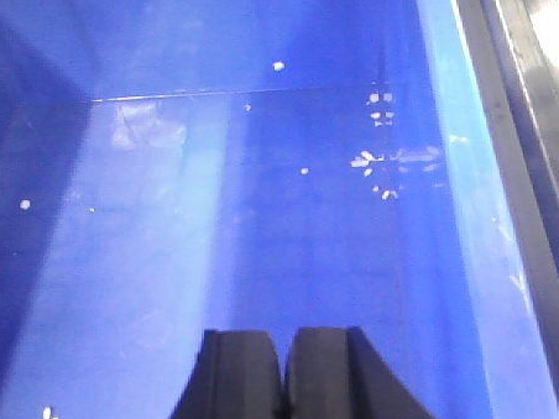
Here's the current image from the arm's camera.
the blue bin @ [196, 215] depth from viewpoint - 16.8in
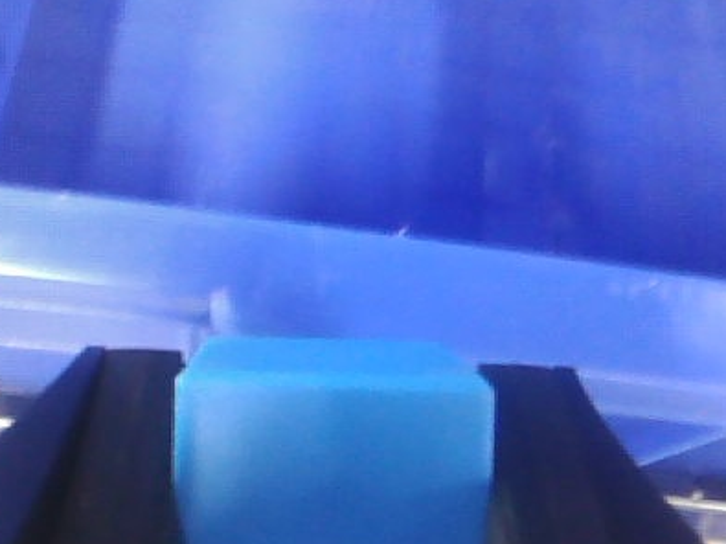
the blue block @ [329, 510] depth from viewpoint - 3.8in
